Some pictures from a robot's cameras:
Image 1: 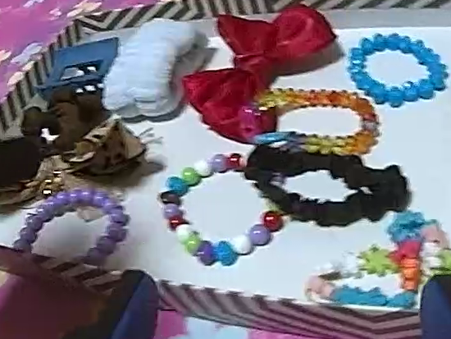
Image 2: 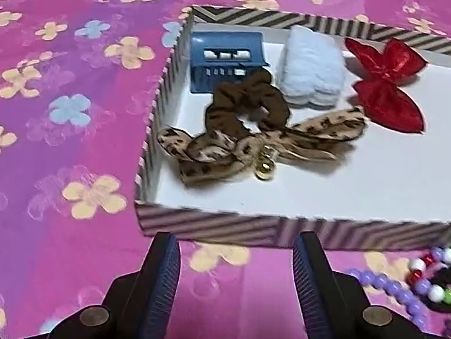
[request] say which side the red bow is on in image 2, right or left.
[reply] Right.
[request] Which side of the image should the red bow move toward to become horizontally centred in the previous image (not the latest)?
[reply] Left.
